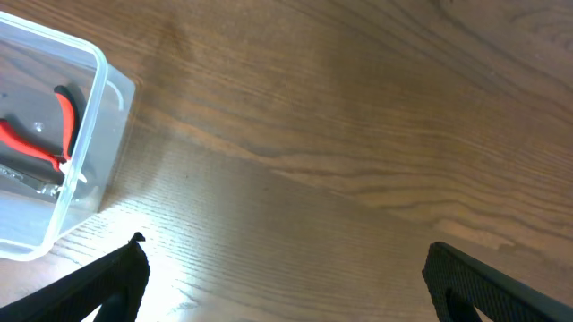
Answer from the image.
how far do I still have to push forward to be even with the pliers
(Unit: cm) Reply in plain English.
Something like 21.1 cm.
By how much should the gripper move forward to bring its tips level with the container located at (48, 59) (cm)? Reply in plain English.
That'd be 25.8 cm.
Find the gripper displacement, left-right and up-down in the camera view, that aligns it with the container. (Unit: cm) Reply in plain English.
Move 25.9 cm to the left and 4.0 cm up.
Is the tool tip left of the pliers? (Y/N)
N.
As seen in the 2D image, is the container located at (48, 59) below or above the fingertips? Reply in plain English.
The container located at (48, 59) appears above the fingertips in the 2D image.
